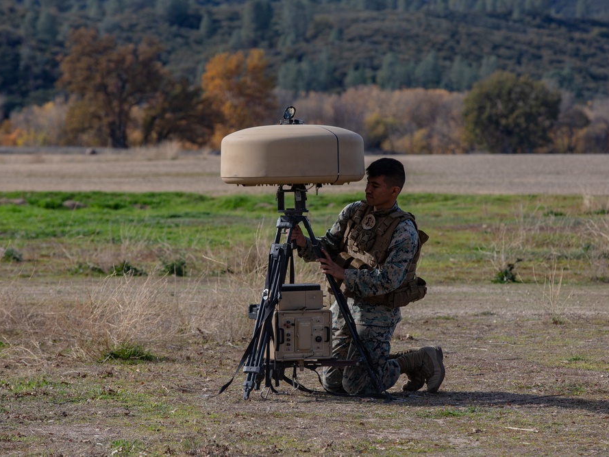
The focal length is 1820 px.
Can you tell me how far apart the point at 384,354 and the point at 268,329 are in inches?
37.5

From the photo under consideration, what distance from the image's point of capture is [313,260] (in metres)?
11.8

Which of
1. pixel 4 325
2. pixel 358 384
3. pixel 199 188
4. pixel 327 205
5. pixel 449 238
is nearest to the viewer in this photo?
pixel 358 384

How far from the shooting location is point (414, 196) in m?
47.1

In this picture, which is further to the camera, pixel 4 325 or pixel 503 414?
pixel 4 325

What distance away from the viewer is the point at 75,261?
27.0 metres

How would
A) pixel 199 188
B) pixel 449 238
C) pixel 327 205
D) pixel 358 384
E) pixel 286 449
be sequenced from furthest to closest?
pixel 199 188 → pixel 327 205 → pixel 449 238 → pixel 358 384 → pixel 286 449

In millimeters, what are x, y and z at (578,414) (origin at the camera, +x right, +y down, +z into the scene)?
(1714, 1165, 11359)

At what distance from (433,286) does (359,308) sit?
40.5ft

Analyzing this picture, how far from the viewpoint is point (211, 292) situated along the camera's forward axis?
18.9 meters

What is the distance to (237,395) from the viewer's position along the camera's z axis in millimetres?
12288

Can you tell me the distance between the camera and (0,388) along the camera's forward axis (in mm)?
12579

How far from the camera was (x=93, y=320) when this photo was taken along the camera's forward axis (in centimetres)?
1519

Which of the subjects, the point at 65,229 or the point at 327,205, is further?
the point at 327,205

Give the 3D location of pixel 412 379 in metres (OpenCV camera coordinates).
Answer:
(0.75, 1.05, 12.66)

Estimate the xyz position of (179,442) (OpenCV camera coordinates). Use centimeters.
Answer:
(-68, 117, 994)

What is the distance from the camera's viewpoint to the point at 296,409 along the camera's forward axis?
1155 cm

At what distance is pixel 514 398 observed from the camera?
12278 mm

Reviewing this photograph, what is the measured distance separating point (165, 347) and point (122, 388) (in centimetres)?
322

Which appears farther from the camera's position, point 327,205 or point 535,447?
point 327,205

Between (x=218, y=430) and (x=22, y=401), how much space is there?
1970mm

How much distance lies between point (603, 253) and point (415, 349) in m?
15.3

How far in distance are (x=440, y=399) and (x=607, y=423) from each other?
5.11ft
